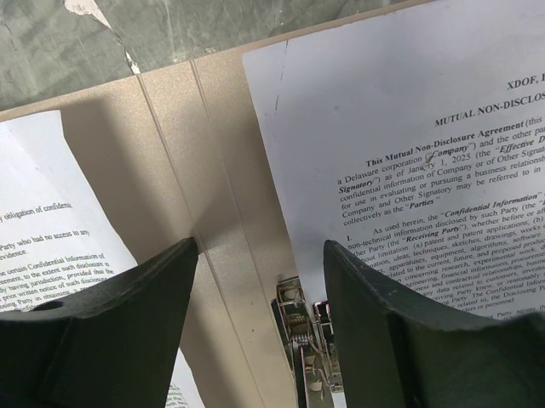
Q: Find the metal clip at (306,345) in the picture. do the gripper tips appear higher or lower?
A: higher
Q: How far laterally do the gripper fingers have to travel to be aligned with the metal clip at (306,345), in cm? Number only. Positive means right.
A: +2.5
